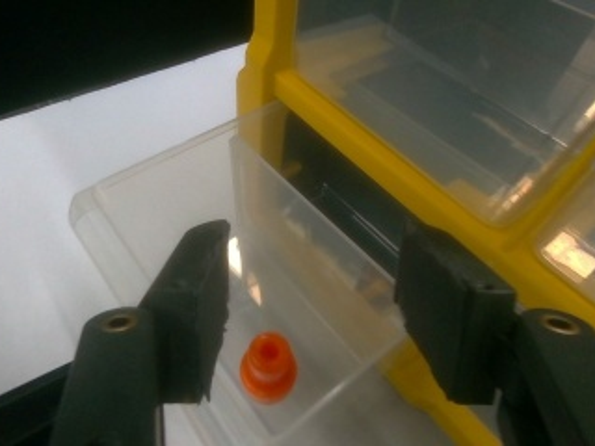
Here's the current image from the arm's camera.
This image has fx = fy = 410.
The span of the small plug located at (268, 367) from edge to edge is 2.5 centimeters.
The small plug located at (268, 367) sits 17.2 centimeters from the camera.
